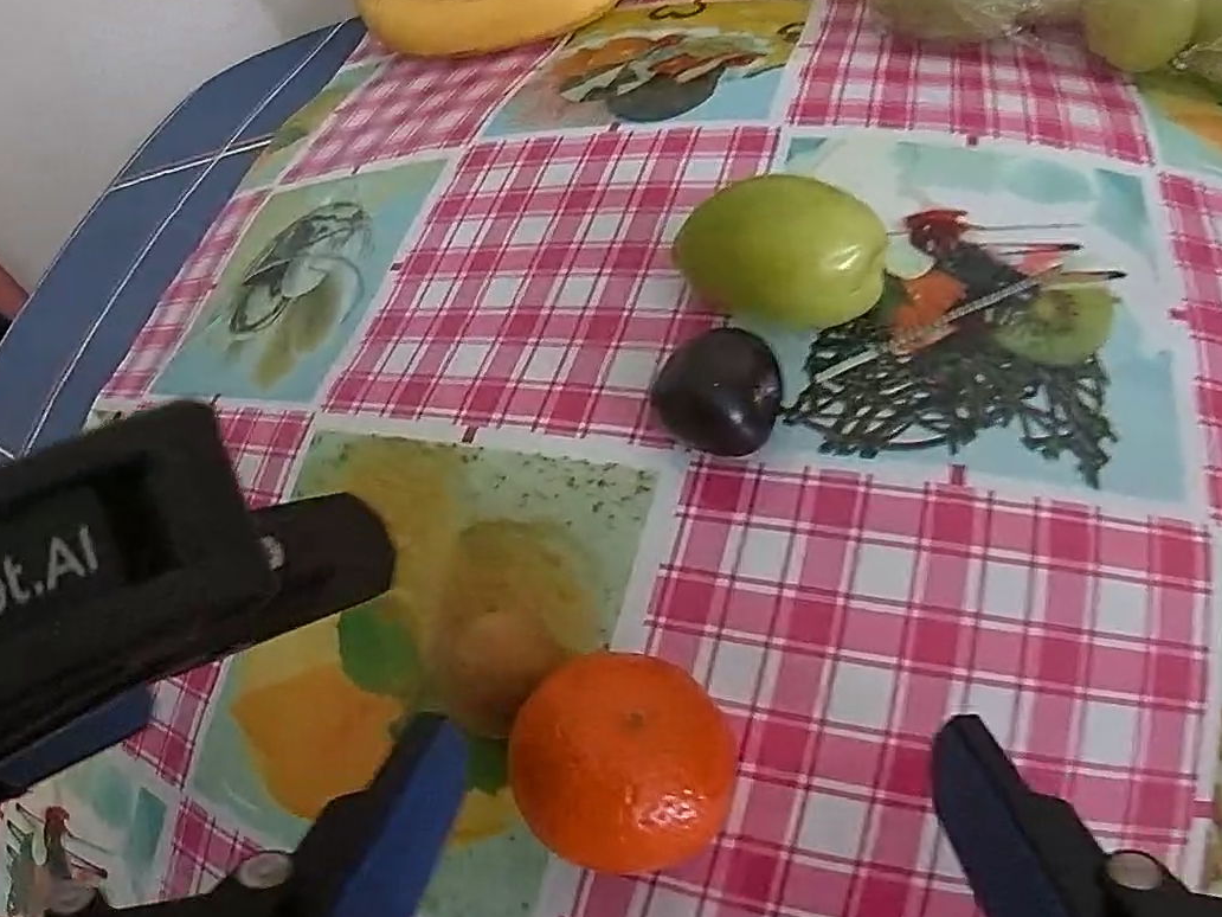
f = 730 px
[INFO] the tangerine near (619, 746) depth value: 0.113 m
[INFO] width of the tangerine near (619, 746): 0.039 m
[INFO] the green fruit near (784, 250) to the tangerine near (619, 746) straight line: 0.110 m
